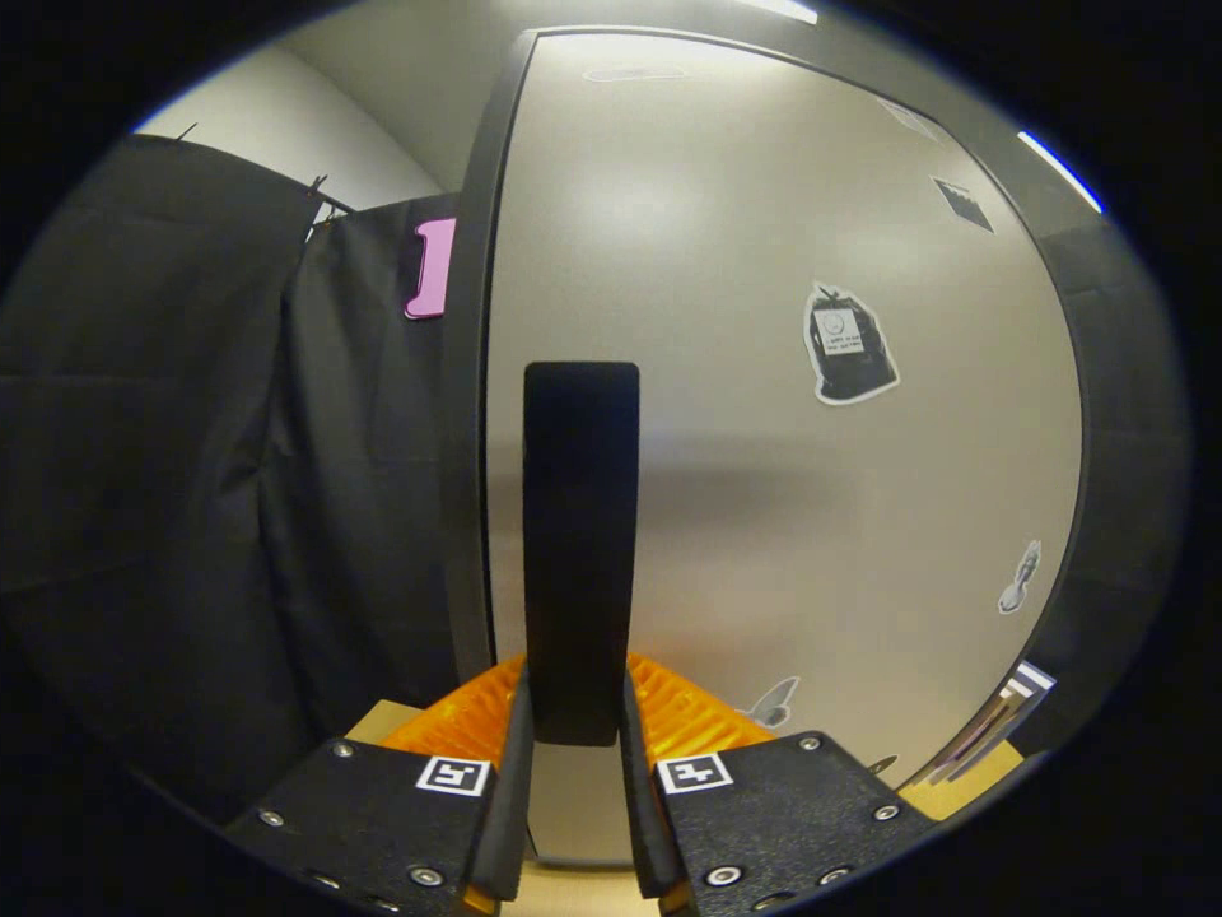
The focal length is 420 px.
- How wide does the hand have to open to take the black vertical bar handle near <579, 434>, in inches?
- 1.1 in
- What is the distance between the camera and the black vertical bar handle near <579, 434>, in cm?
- 9.7 cm
